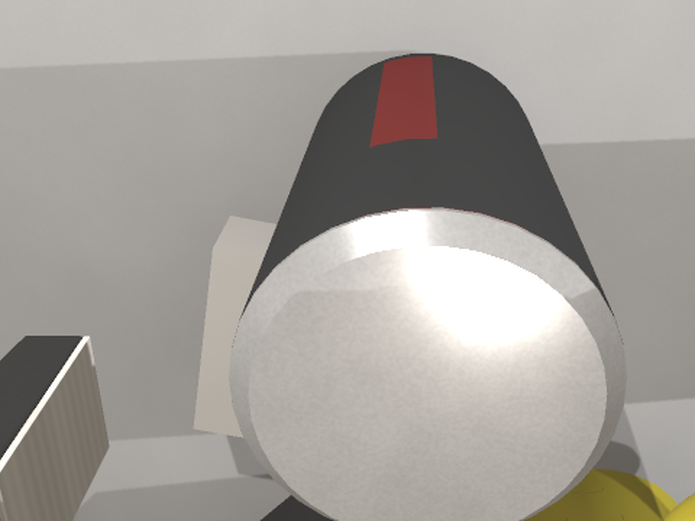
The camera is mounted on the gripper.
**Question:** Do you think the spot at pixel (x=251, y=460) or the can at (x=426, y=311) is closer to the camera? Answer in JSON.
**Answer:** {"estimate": "can at (x=426, y=311)"}

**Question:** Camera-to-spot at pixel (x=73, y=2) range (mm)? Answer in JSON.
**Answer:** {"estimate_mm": 228}

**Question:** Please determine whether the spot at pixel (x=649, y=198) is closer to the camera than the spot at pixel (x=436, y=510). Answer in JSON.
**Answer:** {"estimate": false}

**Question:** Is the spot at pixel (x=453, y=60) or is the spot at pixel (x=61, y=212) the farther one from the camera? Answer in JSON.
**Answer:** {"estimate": "spot at pixel (x=61, y=212)"}

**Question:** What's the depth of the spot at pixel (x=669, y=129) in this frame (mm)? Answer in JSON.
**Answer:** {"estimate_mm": 230}

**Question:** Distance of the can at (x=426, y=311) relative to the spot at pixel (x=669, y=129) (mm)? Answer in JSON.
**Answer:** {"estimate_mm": 142}

